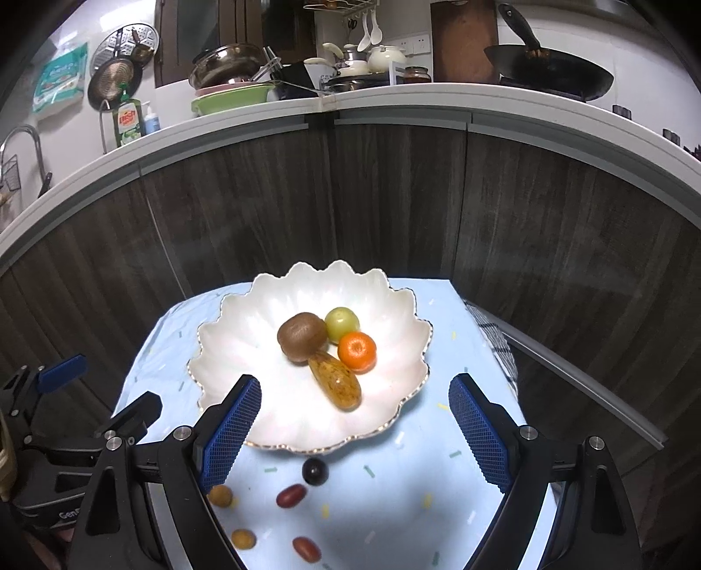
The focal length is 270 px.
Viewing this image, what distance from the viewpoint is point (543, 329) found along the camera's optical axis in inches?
14.74

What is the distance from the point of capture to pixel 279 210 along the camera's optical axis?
24.09 inches

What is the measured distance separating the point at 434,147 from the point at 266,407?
46.4 centimetres

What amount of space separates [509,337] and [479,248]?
0.570 ft

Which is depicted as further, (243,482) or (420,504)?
(243,482)

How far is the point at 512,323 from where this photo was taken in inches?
16.70

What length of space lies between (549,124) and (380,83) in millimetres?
840

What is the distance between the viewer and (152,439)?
9.56 inches

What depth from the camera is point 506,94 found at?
9.05 inches

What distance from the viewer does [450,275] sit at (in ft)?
1.635

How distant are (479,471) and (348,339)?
0.700ft

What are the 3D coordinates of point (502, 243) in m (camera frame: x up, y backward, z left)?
(0.095, -0.379, -0.234)

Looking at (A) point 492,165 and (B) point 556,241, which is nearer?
(B) point 556,241

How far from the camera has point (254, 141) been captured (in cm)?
48.3

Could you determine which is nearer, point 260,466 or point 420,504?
point 420,504

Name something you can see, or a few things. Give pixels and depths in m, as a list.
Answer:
- dark grape (314, 472): 0.219 m
- white counter (394, 94): 0.361 m

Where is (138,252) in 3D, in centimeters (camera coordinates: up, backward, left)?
(10.6, -42.4, 45.4)

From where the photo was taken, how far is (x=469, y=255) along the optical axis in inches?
17.43
